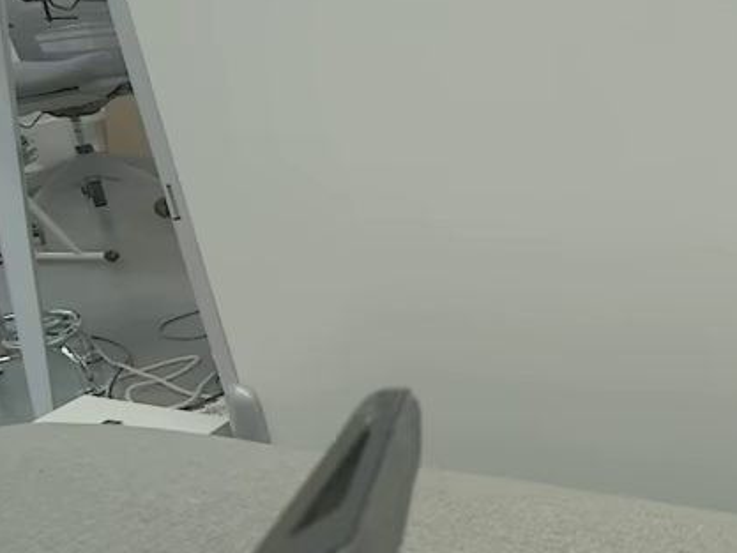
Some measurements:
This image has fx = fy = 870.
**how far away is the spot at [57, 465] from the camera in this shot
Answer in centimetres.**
Approx. 58.6 centimetres.

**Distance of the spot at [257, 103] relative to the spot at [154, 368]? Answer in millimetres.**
Approx. 1053 millimetres.

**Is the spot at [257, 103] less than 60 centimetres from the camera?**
No.

